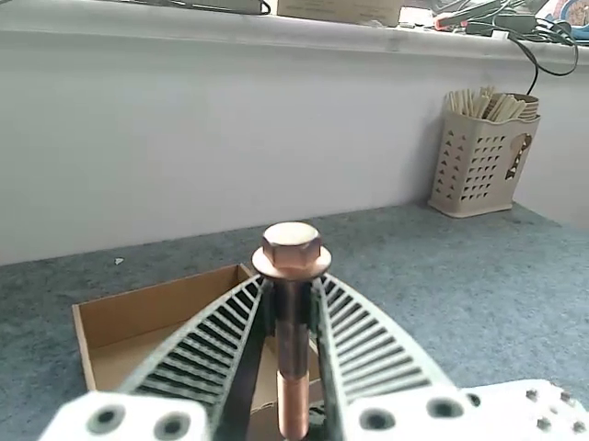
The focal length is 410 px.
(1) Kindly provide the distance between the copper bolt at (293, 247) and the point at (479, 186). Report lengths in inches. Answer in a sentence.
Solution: The copper bolt at (293, 247) and the point at (479, 186) sit about 25.4 inches from each other.
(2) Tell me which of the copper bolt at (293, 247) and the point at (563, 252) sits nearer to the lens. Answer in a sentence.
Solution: In the comparison between the copper bolt at (293, 247) and the point at (563, 252), the closer to the camera is the copper bolt at (293, 247).
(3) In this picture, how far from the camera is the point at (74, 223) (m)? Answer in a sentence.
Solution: From where the picture was taken, the point at (74, 223) is about 0.476 meters away.
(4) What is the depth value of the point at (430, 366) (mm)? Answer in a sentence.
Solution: Along the camera's viewing axis, the point at (430, 366) is 86 millimeters out.
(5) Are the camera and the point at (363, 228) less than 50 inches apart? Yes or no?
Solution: yes
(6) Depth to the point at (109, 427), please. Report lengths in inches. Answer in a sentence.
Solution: From where the picture was taken, the point at (109, 427) is about 2.8 inches away.
